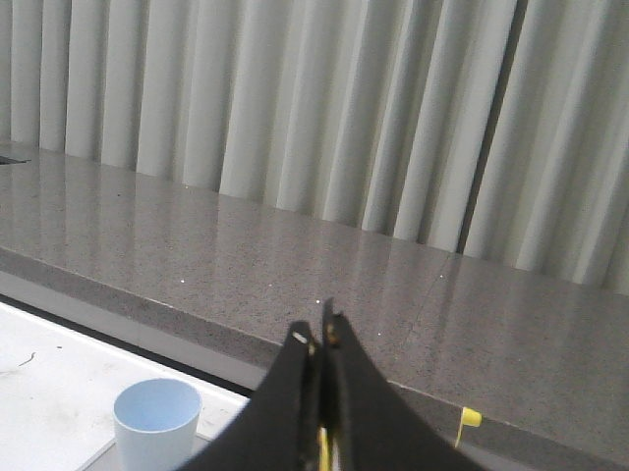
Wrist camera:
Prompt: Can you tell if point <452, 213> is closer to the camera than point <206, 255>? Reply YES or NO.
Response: NO

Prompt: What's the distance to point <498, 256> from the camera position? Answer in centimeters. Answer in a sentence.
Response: The camera is 113.3 centimetres from point <498, 256>.

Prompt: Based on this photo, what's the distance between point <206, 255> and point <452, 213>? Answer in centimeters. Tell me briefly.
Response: Around 58.4 centimetres.

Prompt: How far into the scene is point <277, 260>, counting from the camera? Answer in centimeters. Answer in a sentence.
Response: Its depth is about 89.9 centimetres.

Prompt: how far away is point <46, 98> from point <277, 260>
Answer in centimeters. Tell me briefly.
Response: Straight line: 110.8 centimetres.

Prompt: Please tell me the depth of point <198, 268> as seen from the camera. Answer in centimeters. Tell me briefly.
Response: 80.9 centimetres from the camera.

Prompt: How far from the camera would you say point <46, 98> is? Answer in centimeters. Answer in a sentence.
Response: I'd say 154.2 centimetres.

